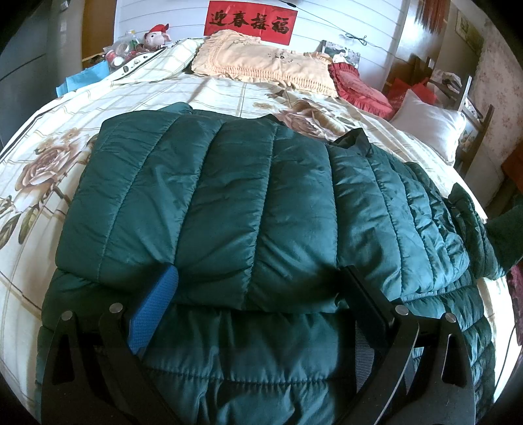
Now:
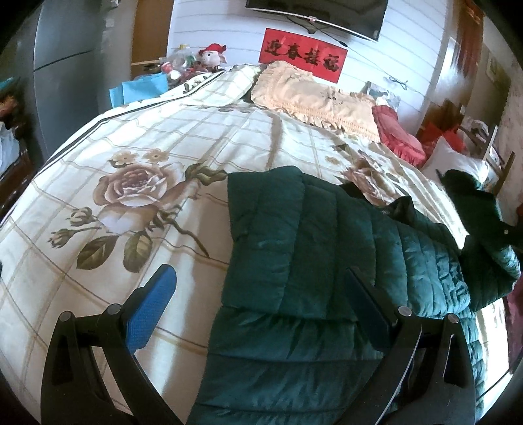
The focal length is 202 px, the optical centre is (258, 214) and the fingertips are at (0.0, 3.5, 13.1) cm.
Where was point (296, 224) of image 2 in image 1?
[143, 158]
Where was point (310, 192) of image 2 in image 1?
[182, 119]
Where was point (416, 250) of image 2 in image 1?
[364, 180]
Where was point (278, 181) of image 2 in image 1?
[144, 116]
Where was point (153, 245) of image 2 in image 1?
[38, 215]
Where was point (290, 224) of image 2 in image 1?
[134, 159]
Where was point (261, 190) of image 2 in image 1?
[116, 127]
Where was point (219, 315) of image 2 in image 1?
[53, 278]
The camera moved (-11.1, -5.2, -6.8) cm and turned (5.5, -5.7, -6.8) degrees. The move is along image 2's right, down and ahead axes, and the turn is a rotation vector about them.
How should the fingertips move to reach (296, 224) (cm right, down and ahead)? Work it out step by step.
In image 1: (143, 158)
Lens distortion: too large to triangulate
Depth by eye ≈ 21.2 cm
Right of the camera = (x - centre x) × depth / focal length = (296 - 258) × 21.2 / 202 = 4.0 cm
Down from the camera = (y - centre y) × depth / focal length = (224 - 214) × 21.2 / 202 = 1.0 cm
From the fingertips = (right, down, depth) - fingertips = (4.0, 1.0, 21.2) - (0.0, 3.5, 13.1) = (4.0, -2.5, 8.1) cm
Would closing now pinch that exact spot? no
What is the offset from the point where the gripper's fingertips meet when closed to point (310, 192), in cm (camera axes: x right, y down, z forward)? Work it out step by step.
In image 1: (182, 119)
Lens distortion: too large to triangulate
Depth by eye ≈ 25.0 cm
Right of the camera ≈ 6.6 cm
Down from the camera ≈ -2.8 cm
From the fingertips = (right, down, depth) - fingertips = (6.6, -2.8, 25.0) - (0.0, 3.5, 13.1) = (6.6, -6.3, 11.9) cm
Would closing now pinch that exact spot? no
